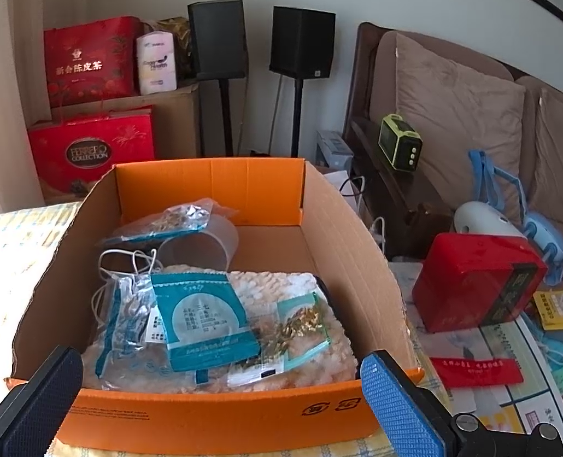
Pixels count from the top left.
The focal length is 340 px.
Who's closer to the camera, the spot at (230,277) or the pale fluffy mat at (338,353)? -> the pale fluffy mat at (338,353)
Would you say the teal packet at (204,320) lies more than 0.5 meters from where the camera is? -> no
Give the depth of the spot at (297,440) relative to the camera. -> 0.19 meters
Where along the depth axis is the orange cardboard box at (220,416), counting from the camera? -> 0.15 meters
